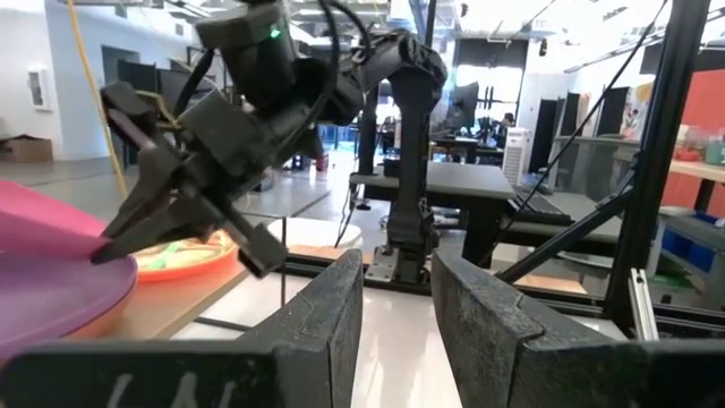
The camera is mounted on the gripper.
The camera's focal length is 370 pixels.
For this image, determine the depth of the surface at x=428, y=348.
53.0 centimeters.

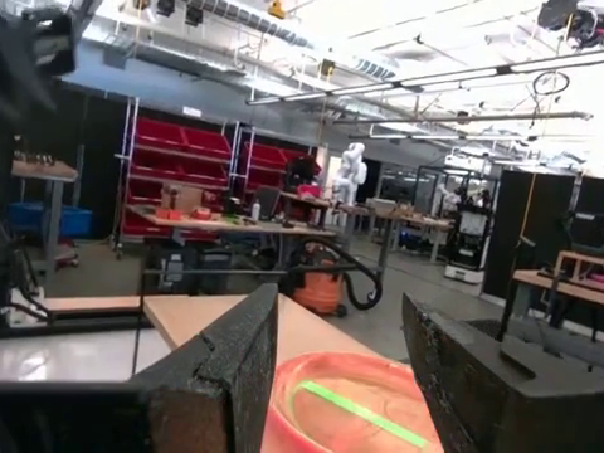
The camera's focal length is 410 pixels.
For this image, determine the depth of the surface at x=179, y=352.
6.9 centimeters.

